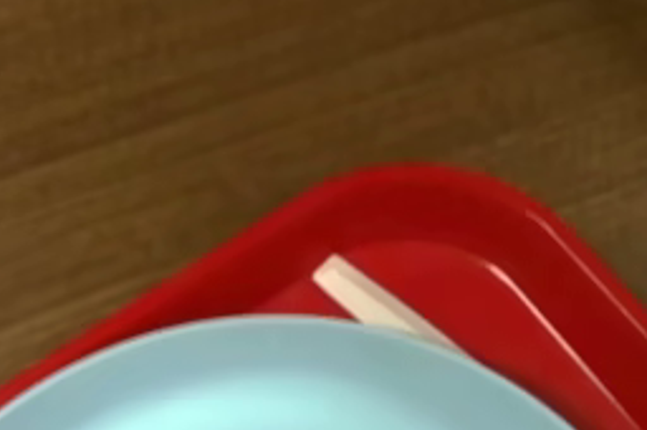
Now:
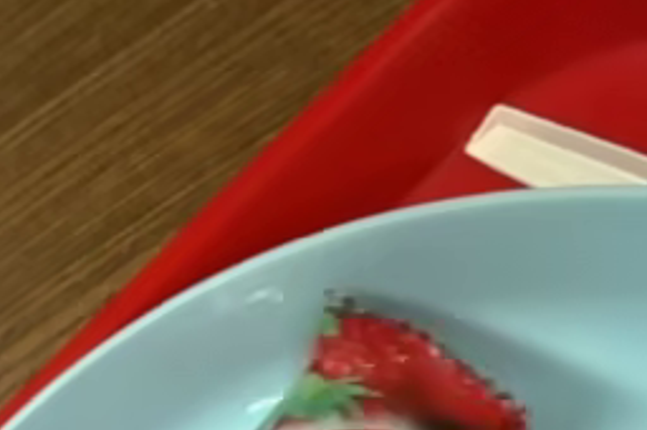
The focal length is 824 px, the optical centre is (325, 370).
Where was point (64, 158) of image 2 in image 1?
[52, 210]
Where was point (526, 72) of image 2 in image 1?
[352, 241]
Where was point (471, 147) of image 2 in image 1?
[317, 277]
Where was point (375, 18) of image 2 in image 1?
[274, 180]
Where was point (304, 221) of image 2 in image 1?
[220, 301]
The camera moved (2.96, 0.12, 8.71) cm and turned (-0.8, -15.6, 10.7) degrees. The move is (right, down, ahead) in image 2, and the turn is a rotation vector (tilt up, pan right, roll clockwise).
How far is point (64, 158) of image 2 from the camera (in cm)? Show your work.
Same point in image 1: (52, 210)
Lens distortion: small
Corrected for the turn = (52, 210) rotated by (0.8, 15.6, -10.7) degrees = (260, 237)
Shift in x = 260 − 64 = 196 px
Pixels from centre = 260 − 325 = -65 px
Depth = (focal length × move right − pixels from centre × move ahead) ÷ shift = (824 × 2.96 − (-65) × 8.71) ÷ 196 = (2439.04 − (-566.15)) ÷ 196 = 3005.19 ÷ 196 = 15.3 cm
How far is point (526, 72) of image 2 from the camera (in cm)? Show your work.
Same point in image 1: (352, 241)
Lens distortion: small
Corrected for the turn = (352, 241) rotated by (0.8, 15.6, -10.7) degrees = (556, 199)
Shift in y = 199 − 72 = 127 px
Pixels from centre = 199 − 370 = -171 px
Depth = (focal length × move down − pixels from centre × move ahead) ÷ shift = (824 × 0.12 − (-171) × 8.71) ÷ 127 = (98.88 − (-1489.41)) ÷ 127 = 1588.29 ÷ 127 = 12.5 cm
